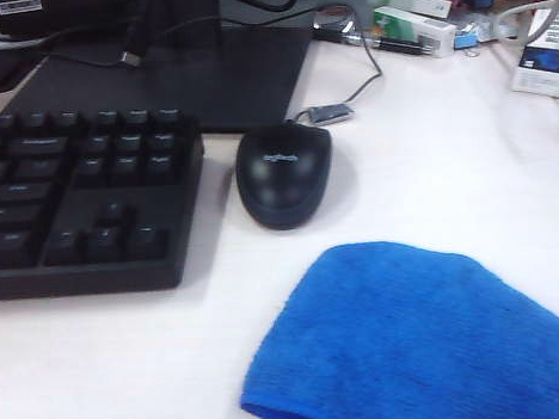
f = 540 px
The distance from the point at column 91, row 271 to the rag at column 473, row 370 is 183 millimetres.
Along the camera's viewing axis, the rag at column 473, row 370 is 214 millimetres out.
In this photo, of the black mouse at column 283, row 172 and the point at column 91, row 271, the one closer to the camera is the point at column 91, row 271.
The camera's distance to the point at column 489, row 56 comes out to 524 millimetres.
